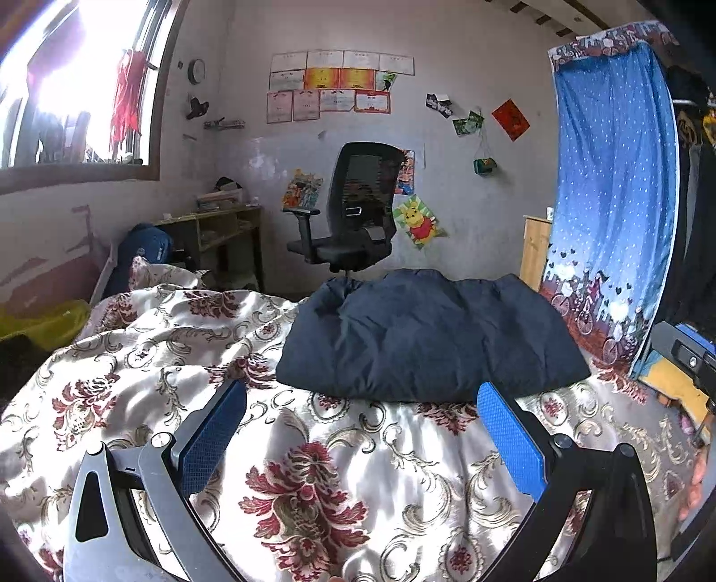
1. What's nearer the camera in this picture, the dark navy padded garment seen at x=424, y=340 or point x=179, y=323?
dark navy padded garment seen at x=424, y=340
2. Find a black office chair and give the pixel.
x=353, y=215
3. Point x=450, y=95 farther than the floral bedspread seen at x=313, y=469 by (cm)? Leave out the unit.
140.2
4. Where along the depth axis is point x=415, y=434, counting from the camera (cm)? Leave out the unit.
34.5
